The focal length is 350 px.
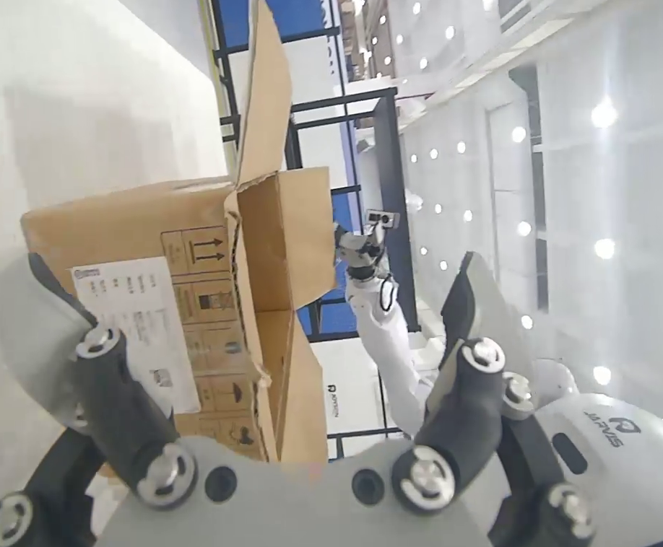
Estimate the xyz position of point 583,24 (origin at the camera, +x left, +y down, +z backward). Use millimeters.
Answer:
(-3267, -3190, -4254)

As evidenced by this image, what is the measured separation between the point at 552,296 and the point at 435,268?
2072 millimetres

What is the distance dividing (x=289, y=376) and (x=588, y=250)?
5.755 m

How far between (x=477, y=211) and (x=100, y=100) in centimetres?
682.7

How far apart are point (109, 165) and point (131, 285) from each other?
18.1 centimetres

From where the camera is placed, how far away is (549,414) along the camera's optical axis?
55.8cm

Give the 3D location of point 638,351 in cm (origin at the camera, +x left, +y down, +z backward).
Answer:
(-366.7, 92.6, -436.7)

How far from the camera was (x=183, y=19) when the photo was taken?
215.3 cm

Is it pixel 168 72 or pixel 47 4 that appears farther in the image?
pixel 168 72

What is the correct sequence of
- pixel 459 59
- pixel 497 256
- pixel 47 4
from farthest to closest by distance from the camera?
1. pixel 497 256
2. pixel 459 59
3. pixel 47 4

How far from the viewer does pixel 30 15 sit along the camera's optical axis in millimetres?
226

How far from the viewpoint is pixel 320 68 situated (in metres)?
2.844

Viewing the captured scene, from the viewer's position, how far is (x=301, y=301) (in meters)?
0.596

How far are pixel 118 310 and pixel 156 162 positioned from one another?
0.901 feet

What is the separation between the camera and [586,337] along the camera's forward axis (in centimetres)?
517.0

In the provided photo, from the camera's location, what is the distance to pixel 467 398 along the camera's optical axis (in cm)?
7.5

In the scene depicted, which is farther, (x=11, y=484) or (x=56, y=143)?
(x=56, y=143)

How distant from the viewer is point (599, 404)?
0.533 meters

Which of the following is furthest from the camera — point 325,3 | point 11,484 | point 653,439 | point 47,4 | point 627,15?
point 627,15

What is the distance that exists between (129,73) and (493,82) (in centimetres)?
646.2

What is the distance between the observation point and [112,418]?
0.204 feet

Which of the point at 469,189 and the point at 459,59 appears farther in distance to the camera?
the point at 469,189

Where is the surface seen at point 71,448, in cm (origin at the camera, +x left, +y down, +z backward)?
(6.1, 4.2, -7.7)
